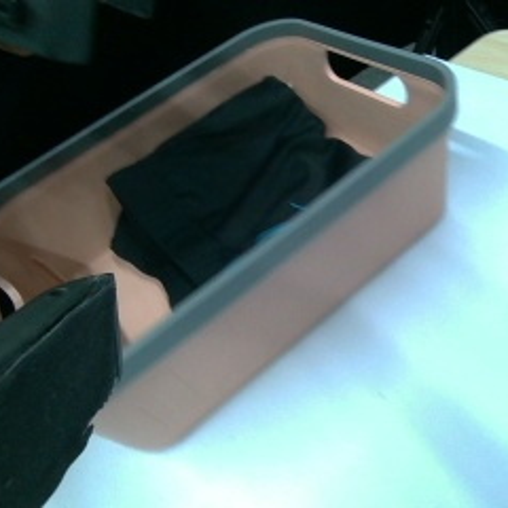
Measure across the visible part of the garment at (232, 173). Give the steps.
Real size ≈ 17.9 cm
Opposite edges: (121, 256), (314, 114)
Apparent size = √((314 - 121)² + (256 - 114)²) = 240 px
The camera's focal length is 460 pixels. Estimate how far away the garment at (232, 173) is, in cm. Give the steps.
Distance from the camera = focal length × real size / apparent size = 460 × 17.9 / 240 = 34.3 cm
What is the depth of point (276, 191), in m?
0.30
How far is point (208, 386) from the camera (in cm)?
23.3
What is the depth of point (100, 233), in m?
0.35
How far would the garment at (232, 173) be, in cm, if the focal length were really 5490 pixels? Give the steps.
Distance from the camera = focal length × real size / apparent size = 5490 × 17.9 / 240 = 409.5 cm
